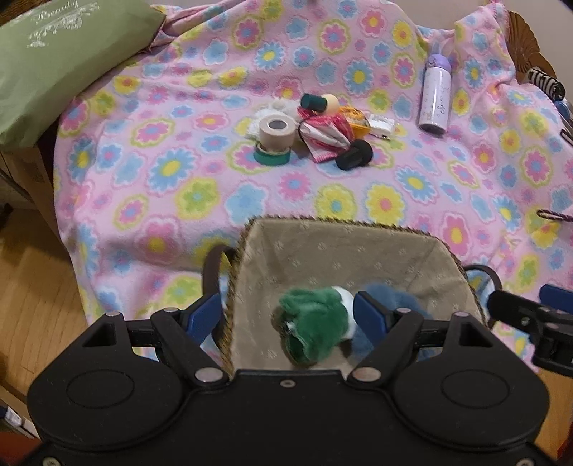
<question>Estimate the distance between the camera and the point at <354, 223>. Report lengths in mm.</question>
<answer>Depth: 280 millimetres.</answer>
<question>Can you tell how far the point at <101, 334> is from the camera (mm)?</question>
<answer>Around 74 millimetres.</answer>
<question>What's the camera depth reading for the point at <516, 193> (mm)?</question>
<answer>Approximately 328 millimetres.</answer>
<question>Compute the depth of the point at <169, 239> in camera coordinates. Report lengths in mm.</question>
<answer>Close to 267 millimetres.</answer>
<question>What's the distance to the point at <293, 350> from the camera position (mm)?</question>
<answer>Looks like 244 millimetres.</answer>
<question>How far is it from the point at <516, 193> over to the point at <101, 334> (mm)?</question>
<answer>My estimate is 534 millimetres.</answer>
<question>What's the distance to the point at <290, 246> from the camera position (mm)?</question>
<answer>I'd say 280 millimetres.</answer>
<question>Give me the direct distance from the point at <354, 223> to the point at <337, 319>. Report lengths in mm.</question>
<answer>Close to 105 millimetres.</answer>
